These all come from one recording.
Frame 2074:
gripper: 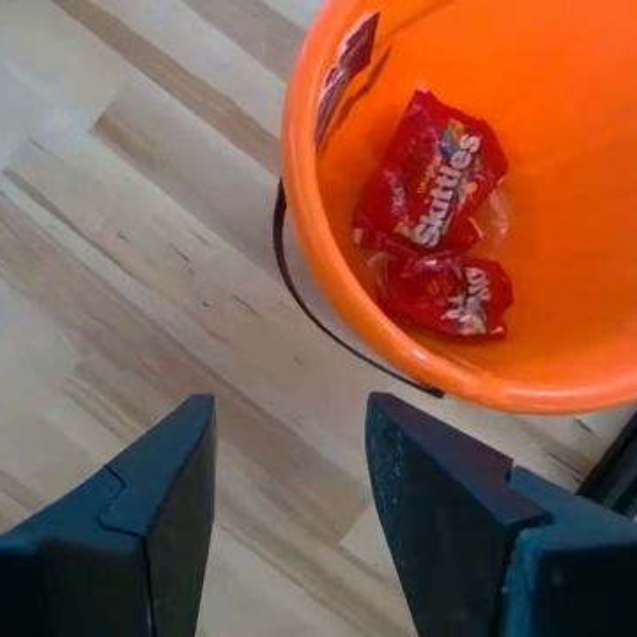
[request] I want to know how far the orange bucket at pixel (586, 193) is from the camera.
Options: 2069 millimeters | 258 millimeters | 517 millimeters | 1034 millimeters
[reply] 258 millimeters
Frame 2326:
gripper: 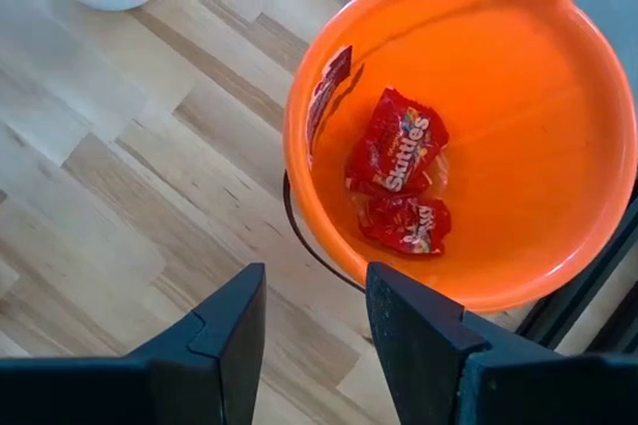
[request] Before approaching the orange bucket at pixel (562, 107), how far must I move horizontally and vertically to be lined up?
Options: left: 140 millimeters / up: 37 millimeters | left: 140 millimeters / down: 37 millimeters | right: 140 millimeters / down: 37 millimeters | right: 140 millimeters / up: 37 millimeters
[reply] right: 140 millimeters / up: 37 millimeters
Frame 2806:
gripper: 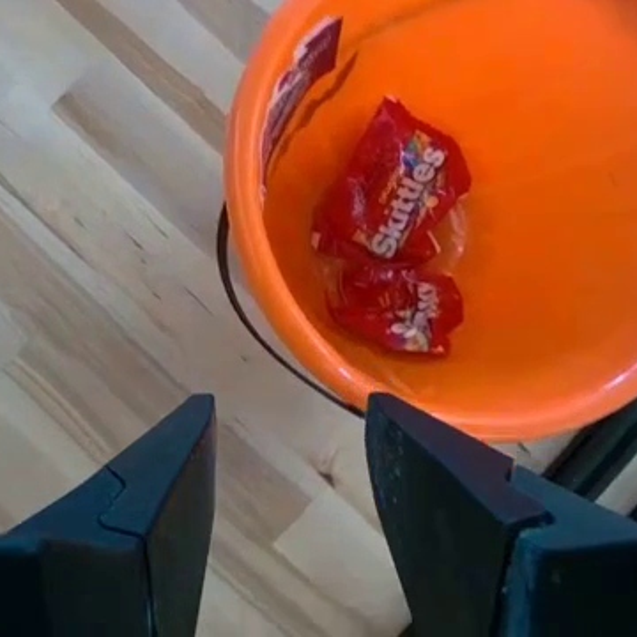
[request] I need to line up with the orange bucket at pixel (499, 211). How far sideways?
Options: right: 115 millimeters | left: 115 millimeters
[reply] right: 115 millimeters
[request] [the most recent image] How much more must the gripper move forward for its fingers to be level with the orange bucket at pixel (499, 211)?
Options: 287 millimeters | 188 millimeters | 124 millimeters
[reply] 188 millimeters
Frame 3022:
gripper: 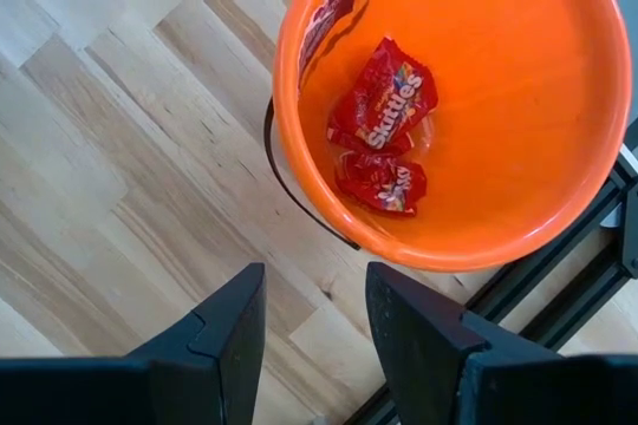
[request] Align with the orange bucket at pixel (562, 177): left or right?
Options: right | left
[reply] right
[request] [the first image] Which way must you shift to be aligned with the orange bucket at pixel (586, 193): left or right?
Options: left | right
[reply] right
